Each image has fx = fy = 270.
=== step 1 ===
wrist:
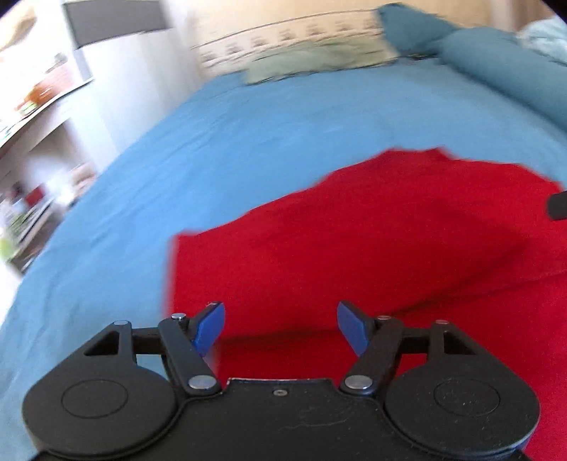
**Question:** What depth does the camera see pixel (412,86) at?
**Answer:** 22.3 inches

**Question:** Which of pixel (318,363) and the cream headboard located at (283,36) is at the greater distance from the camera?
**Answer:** The cream headboard located at (283,36)

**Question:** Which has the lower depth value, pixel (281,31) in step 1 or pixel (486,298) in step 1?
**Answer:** Pixel (486,298) in step 1

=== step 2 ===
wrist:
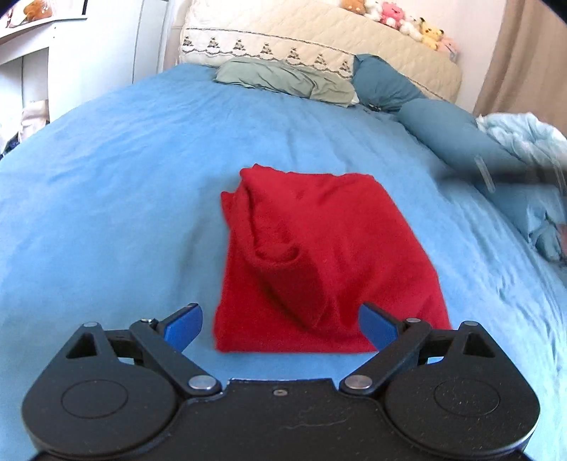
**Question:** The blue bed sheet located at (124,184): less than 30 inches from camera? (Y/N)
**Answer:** Y

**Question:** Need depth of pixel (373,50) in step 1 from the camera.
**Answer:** 31.4 inches

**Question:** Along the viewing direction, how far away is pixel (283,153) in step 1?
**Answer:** 15.3 inches

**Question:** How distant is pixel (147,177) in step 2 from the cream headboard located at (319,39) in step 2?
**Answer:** 54.4 inches

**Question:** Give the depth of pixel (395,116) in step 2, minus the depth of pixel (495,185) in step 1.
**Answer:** 33.5 inches

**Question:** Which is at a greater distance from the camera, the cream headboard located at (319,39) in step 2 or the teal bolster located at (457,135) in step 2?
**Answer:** The cream headboard

